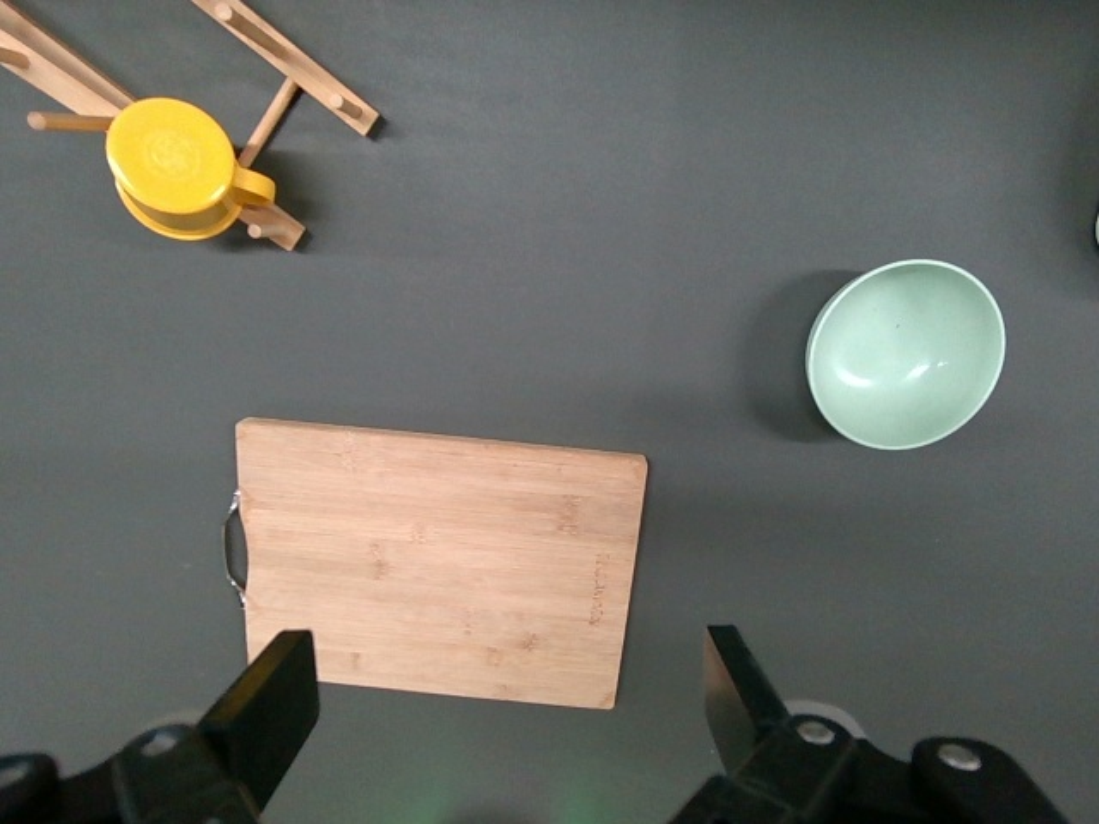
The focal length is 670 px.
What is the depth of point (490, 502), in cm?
53.7
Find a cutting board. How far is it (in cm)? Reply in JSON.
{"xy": [449, 565], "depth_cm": 55.4}
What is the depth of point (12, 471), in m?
0.556
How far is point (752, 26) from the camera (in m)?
0.451
